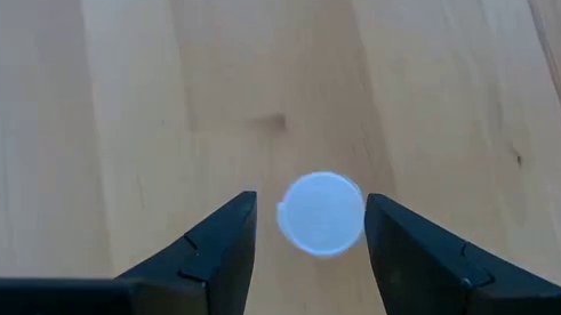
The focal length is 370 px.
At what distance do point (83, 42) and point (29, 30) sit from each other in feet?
0.102

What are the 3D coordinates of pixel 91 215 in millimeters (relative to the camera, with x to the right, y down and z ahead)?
(-92, 28, 181)

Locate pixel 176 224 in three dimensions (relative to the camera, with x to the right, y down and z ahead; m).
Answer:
(-0.051, 0.032, 0.181)

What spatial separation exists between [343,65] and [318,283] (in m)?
0.110

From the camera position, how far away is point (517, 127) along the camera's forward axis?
0.190 metres

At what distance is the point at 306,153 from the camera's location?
18.6cm

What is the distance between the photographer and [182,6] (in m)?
0.196

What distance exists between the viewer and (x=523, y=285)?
5.6cm

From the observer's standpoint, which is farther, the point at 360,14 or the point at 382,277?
the point at 360,14

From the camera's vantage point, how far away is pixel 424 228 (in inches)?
3.09

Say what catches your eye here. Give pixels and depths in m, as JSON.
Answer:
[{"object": "pink bottle", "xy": [322, 212], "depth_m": 0.121}]

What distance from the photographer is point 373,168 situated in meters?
0.185

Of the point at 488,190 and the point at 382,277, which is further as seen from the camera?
the point at 488,190

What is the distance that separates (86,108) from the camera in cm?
18.8

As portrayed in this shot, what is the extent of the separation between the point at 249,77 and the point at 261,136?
3.2 centimetres

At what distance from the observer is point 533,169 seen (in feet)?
0.613

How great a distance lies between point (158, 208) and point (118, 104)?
5.8 centimetres
